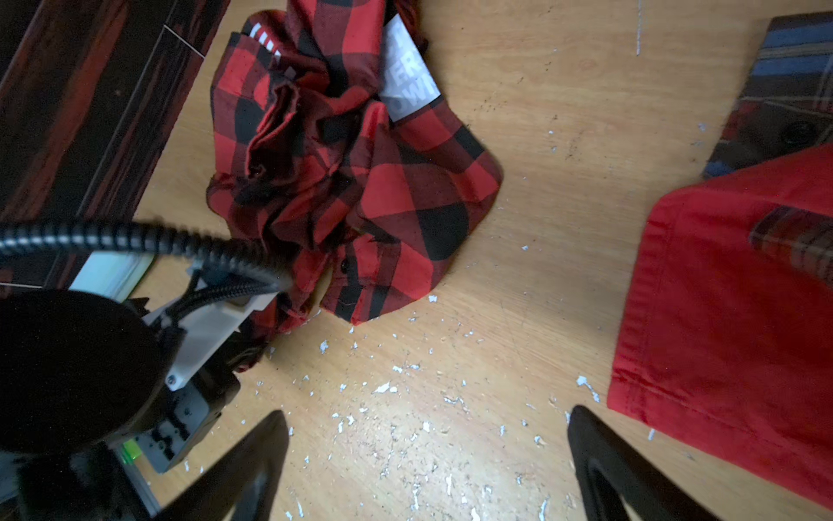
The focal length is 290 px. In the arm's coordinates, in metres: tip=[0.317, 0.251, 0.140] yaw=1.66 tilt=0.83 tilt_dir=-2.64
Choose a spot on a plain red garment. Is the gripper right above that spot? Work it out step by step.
Plain red garment: at (724, 361)
Going straight down, the gripper lands at: (492, 380)
Error right in the image ~ 0.129 m
Error up in the image ~ 0.014 m
Image right, in the arm's axes = (cos(yaw), sin(yaw)) = (cos(1.66), sin(1.66)) = (-0.089, 0.996)
Image up, in the arm's axes = (-sin(yaw), cos(yaw)) = (-0.996, -0.089)
Move = error right * image right + error up * image up = 0.129 * (-0.089, 0.996) + 0.014 * (-0.996, -0.089) = (-0.025, 0.127) m
New position = tip + move = (0.317, 0.251) + (-0.025, 0.127) = (0.292, 0.378) m
Distance to move = sqrt((-0.025)**2 + 0.127**2) = 0.129 m
Lined up (within 0.02 m)? 0.129 >= 0.02, so no
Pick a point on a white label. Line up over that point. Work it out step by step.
White label: at (409, 91)
Going straight down, the gripper lands at: (492, 380)
Error right in the image ~ -0.056 m
Error up in the image ~ 0.238 m
Image right, in the arm's axes = (cos(yaw), sin(yaw)) = (cos(1.66), sin(1.66)) = (-0.089, 0.996)
Image up, in the arm's axes = (-sin(yaw), cos(yaw)) = (-0.996, -0.089)
Move = error right * image right + error up * image up = -0.056 * (-0.089, 0.996) + 0.238 * (-0.996, -0.089) = (-0.232, -0.077) m
New position = tip + move = (0.317, 0.251) + (-0.232, -0.077) = (0.085, 0.174) m
Distance to move = sqrt((-0.232)**2 + (-0.077)**2) = 0.244 m
Already lined up (within 0.02 m)? 0.244 >= 0.02, so no
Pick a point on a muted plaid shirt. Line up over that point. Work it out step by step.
Muted plaid shirt: at (334, 176)
Going straight down, the gripper lands at: (492, 380)
Error right in the image ~ -0.116 m
Error up in the image ~ 0.155 m
Image right, in the arm's axes = (cos(yaw), sin(yaw)) = (cos(1.66), sin(1.66)) = (-0.089, 0.996)
Image up, in the arm's axes = (-sin(yaw), cos(yaw)) = (-0.996, -0.089)
Move = error right * image right + error up * image up = -0.116 * (-0.089, 0.996) + 0.155 * (-0.996, -0.089) = (-0.144, -0.129) m
New position = tip + move = (0.317, 0.251) + (-0.144, -0.129) = (0.173, 0.122) m
Distance to move = sqrt((-0.144)**2 + (-0.129)**2) = 0.193 m
Already lined up (within 0.02 m)? 0.193 >= 0.02, so no
